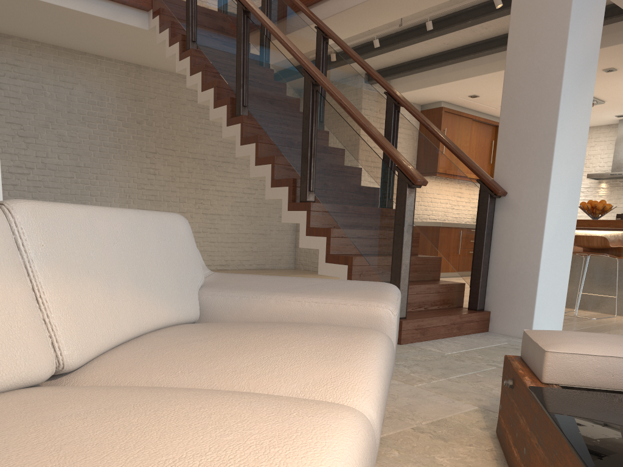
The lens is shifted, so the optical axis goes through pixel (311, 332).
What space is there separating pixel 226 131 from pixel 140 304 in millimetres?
3890

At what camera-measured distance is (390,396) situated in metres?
2.36

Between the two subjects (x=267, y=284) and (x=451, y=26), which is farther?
(x=451, y=26)

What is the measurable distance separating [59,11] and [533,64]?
16.0 feet

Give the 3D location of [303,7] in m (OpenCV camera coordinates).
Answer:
(-0.08, -3.24, 5.29)

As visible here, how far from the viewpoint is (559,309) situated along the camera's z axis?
3.99 meters

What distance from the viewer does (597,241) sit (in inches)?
192

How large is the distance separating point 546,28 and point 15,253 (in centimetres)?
377

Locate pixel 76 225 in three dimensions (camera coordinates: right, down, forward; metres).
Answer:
(-0.57, -0.26, 1.28)

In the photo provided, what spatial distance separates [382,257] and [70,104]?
551 centimetres

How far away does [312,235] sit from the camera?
13.3 feet

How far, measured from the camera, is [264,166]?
448 centimetres

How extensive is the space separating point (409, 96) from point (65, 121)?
5.00 metres

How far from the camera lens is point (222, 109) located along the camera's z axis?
4.93 metres

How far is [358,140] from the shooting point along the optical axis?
12.0 ft

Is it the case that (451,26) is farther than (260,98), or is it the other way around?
(451,26)

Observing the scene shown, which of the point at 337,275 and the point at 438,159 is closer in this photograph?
the point at 337,275

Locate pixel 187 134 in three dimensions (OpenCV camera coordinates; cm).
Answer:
(-186, -297, 797)

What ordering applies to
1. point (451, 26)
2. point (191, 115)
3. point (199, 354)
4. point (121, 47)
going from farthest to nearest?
point (191, 115)
point (121, 47)
point (451, 26)
point (199, 354)

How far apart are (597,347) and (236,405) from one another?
117 cm

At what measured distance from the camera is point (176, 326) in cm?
164

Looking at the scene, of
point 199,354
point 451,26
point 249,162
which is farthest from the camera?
point 249,162

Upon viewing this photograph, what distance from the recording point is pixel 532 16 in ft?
11.8
